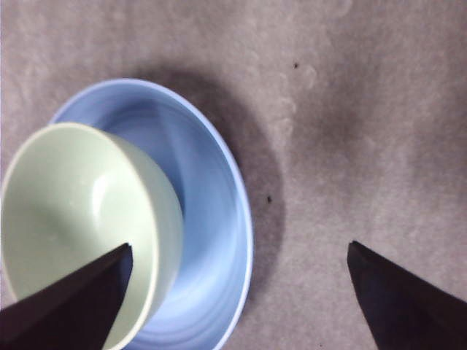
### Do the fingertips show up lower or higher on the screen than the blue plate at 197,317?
Higher

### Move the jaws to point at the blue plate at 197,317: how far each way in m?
Left 0.028 meters / down 0.095 meters

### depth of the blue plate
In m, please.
0.218 meters

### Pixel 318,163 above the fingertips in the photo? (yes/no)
Yes

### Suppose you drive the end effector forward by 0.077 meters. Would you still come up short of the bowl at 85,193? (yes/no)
Yes

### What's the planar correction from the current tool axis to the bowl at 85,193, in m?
Left 0.116 meters / down 0.031 meters

